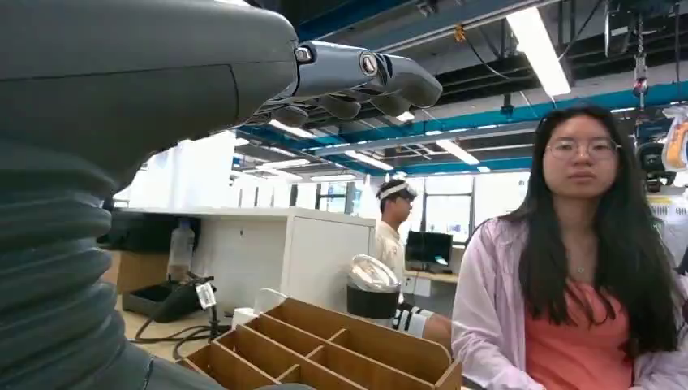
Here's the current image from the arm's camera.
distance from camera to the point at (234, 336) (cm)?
32.4 cm
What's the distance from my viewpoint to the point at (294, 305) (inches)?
14.0 in
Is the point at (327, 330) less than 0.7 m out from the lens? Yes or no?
Yes
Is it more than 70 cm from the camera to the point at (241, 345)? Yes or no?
No
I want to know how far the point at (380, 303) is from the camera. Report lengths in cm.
52.8 cm
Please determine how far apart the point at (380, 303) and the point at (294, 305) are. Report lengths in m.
0.208 m
